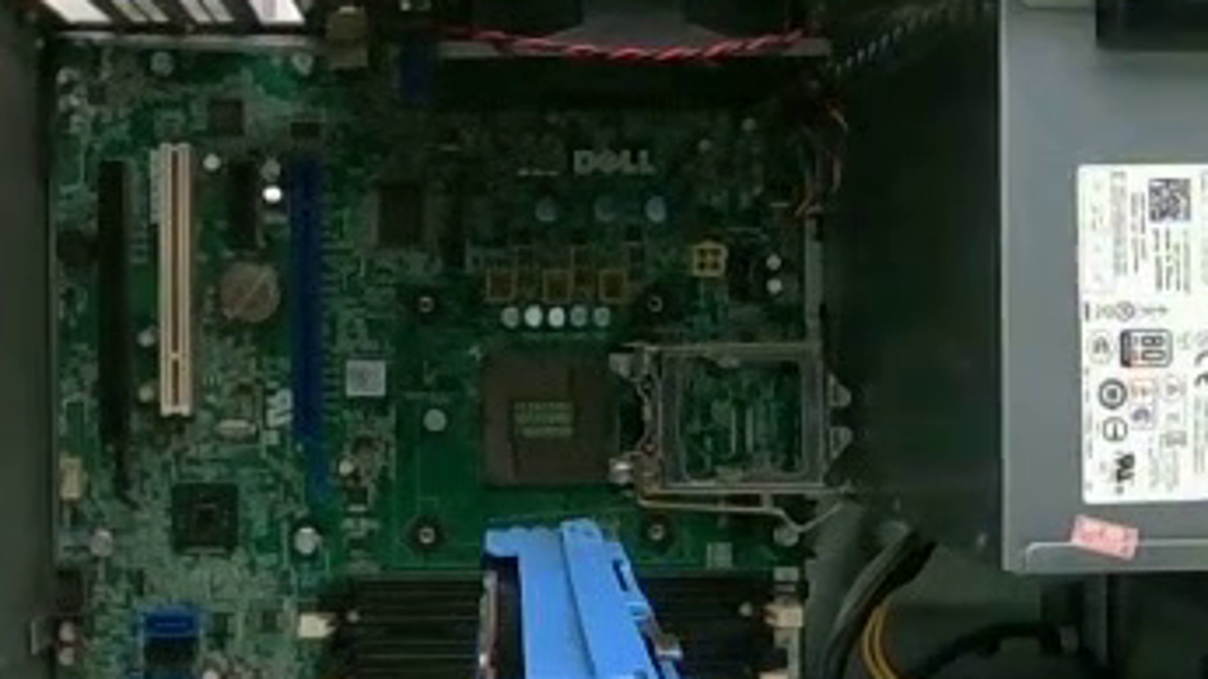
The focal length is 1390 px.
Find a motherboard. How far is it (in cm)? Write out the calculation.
Pixel: (386, 309)
Edge pixels: (62, 415), (832, 408)
Apparent size = √((832 - 62)² + (415 - 408)²) = 770 px
Real size ≈ 24.5 cm
Depth = focal length × real size / apparent size = 1390 × 24.5 / 770 = 44.2 cm
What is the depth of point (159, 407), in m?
0.444
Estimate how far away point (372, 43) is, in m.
0.440
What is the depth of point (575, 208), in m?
0.451
